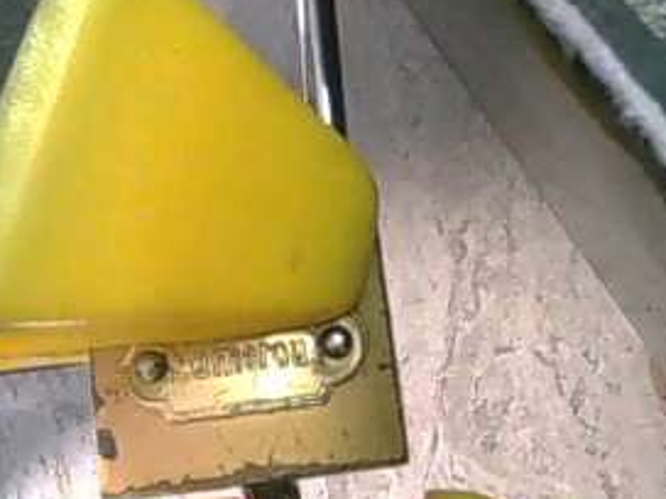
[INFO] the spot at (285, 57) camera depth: 8 inches
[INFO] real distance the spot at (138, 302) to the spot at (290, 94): 1 inch
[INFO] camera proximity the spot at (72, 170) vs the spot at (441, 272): The spot at (72, 170)
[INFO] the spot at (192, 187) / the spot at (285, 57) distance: 5 inches
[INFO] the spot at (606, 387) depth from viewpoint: 6 inches
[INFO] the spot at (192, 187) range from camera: 3 inches
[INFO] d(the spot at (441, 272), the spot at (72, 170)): 4 inches
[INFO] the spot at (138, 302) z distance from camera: 3 inches
